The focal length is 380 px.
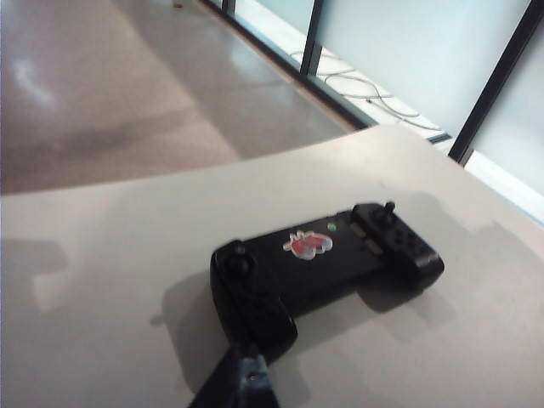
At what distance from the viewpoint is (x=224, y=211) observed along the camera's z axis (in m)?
0.434

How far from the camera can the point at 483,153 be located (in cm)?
148.4

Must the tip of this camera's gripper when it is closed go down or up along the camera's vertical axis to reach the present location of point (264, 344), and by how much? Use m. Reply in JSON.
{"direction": "down", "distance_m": 0.065}

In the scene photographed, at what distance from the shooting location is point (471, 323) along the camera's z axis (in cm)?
38.0

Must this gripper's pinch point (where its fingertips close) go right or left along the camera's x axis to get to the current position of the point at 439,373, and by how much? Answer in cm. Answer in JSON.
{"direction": "right", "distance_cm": 14.7}

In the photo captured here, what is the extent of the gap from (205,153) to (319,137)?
0.598m

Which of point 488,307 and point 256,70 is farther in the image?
point 256,70

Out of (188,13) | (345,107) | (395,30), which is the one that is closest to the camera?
(395,30)

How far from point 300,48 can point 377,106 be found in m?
0.634

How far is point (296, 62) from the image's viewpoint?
96.87 inches

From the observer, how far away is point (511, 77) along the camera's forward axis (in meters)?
1.320

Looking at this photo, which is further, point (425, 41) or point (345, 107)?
point (345, 107)

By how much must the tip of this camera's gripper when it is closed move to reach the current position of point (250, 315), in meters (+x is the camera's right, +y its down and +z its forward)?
(-0.013, 0.047, 0.202)

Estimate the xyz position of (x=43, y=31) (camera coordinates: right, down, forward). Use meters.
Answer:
(-1.421, -1.049, 2.327)

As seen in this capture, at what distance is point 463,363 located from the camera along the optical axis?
1.135ft

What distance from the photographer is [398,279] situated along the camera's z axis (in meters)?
0.399

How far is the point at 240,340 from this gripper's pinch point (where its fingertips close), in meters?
0.217

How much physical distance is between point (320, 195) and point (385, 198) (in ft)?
0.288

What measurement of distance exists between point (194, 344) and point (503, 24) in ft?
4.973

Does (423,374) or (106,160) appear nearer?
(423,374)

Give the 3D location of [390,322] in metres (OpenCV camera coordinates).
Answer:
(0.104, 0.111, 0.364)

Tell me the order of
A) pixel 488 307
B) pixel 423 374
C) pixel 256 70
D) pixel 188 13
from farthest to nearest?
pixel 188 13
pixel 256 70
pixel 488 307
pixel 423 374

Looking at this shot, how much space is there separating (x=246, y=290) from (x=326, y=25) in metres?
2.101

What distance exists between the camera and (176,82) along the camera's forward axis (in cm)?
213.0

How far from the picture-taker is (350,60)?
6.646ft

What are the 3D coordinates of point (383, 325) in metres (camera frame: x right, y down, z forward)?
(0.097, 0.113, 0.360)

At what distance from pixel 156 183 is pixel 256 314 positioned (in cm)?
22.3
